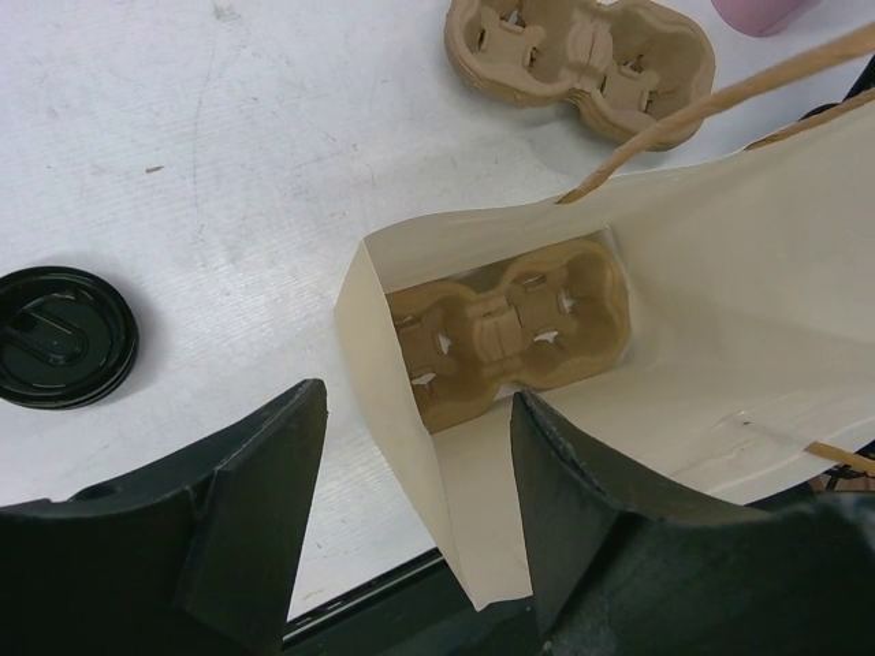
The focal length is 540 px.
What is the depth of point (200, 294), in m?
0.394
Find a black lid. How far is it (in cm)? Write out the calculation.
Position in the image: (69, 328)
Edges: (69, 268), (69, 407)
Span in pixels = 407 − 268 = 139 px
Real span ≈ 8.9 cm
Depth = focal length × real span ÷ span in pixels = 540 × 8.9 ÷ 139 = 34.6 cm
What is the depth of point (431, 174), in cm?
43.4
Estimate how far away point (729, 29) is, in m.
0.500
